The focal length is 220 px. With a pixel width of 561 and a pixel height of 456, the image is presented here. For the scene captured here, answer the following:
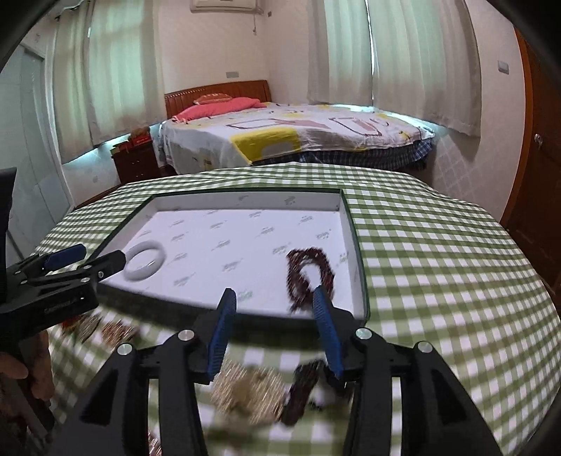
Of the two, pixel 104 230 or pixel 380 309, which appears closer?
pixel 380 309

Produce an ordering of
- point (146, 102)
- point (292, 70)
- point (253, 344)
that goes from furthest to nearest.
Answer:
point (292, 70) > point (146, 102) > point (253, 344)

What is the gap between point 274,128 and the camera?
0.62 meters

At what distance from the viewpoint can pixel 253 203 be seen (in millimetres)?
332

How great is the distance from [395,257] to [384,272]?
0.03 metres

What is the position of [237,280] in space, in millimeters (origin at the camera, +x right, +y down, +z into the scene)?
(-38, 42, 223)

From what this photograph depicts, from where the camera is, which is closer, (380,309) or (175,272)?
(380,309)

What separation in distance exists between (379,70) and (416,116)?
0.49m

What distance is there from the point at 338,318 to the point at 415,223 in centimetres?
28.3

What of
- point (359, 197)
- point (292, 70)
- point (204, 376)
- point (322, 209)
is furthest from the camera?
point (292, 70)

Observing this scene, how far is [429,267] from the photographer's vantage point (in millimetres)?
210

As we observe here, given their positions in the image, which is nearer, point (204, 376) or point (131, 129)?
point (204, 376)

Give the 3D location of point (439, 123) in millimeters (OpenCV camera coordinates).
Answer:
(1148, -810, 979)

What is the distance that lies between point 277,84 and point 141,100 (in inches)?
66.38

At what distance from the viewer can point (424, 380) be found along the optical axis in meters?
0.05

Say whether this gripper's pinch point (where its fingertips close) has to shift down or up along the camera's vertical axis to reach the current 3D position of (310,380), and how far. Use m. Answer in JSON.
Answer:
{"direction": "down", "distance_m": 0.063}

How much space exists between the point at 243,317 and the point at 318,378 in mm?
74

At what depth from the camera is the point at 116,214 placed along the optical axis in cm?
39.3

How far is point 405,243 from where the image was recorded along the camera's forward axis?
9.79 inches

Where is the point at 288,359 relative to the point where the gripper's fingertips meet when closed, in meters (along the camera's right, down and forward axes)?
(0.011, 0.057, 0.023)

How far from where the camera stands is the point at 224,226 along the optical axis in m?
0.30

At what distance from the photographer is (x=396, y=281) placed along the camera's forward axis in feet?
0.67

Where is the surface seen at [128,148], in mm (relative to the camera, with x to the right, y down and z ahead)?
(-1434, -920, 1631)

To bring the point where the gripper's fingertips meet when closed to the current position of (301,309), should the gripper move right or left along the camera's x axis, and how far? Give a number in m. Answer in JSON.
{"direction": "right", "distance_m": 0.025}

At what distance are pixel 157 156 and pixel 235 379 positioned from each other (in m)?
2.53

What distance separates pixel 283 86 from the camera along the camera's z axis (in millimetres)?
2181

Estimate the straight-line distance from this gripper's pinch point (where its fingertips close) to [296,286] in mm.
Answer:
81
